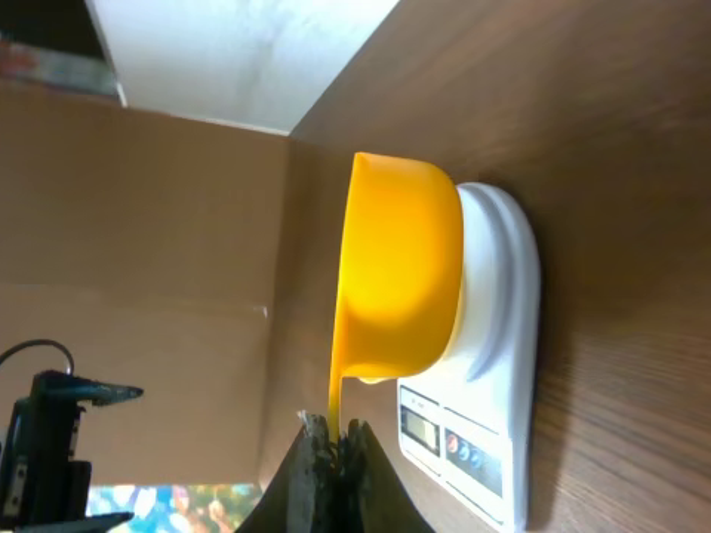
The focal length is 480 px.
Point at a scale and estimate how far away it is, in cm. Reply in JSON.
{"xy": [464, 400], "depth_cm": 32.2}
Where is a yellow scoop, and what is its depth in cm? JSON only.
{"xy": [402, 237], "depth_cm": 11.7}
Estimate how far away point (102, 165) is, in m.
1.014
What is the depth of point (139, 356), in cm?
102.5
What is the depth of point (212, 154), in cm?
108.9
